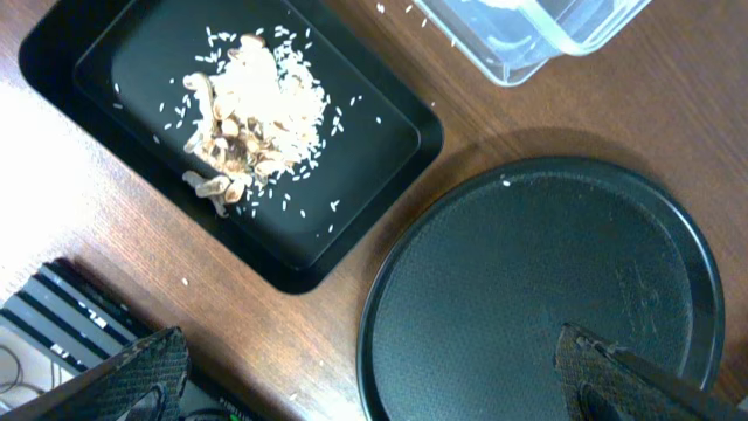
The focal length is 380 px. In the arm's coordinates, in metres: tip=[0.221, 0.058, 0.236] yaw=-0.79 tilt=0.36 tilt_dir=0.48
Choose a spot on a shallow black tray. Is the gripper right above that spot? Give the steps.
Shallow black tray: at (102, 42)
Spot straight below the gripper: (342, 218)
Gap right in the image ~ -0.194 m
Gap up in the image ~ 0.143 m
Image right, in the arm's axes = (cos(yaw), sin(yaw)) = (cos(-0.79), sin(-0.79)) = (0.704, -0.710)
Image up, in the arm's axes = (-sin(yaw), cos(yaw)) = (0.710, 0.704)
Move = gap right * image right + gap up * image up = -0.194 * (0.704, -0.710) + 0.143 * (0.710, 0.704) = (-0.035, 0.238) m
New position = tip + move = (0.221, 0.058) + (-0.035, 0.238) = (0.186, 0.296) m
Distance to move = sqrt((-0.035)**2 + 0.238**2) = 0.241 m
Lined up (within 0.02 m)? 0.241 >= 0.02, so no
